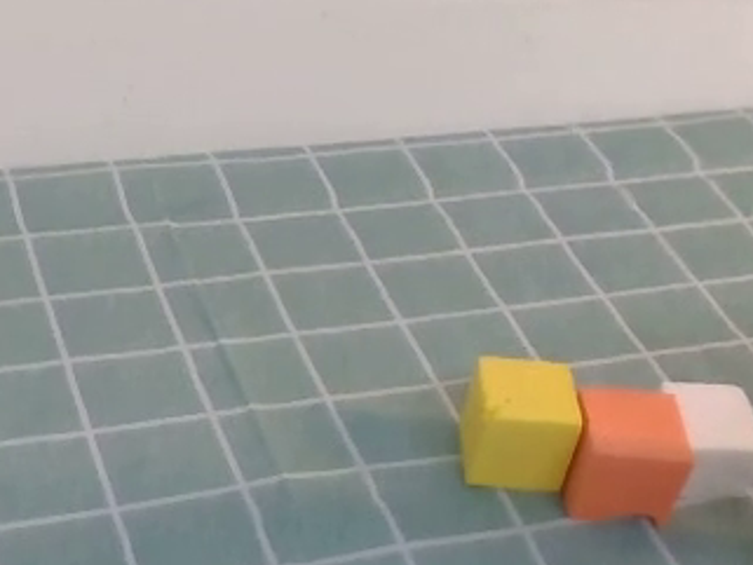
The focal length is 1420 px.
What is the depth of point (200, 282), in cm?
60.9
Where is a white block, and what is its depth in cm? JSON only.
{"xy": [726, 437], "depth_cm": 52.8}
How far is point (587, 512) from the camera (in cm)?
52.7
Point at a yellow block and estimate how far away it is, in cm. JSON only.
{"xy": [524, 418], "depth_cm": 51.2}
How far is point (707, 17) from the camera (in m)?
0.728
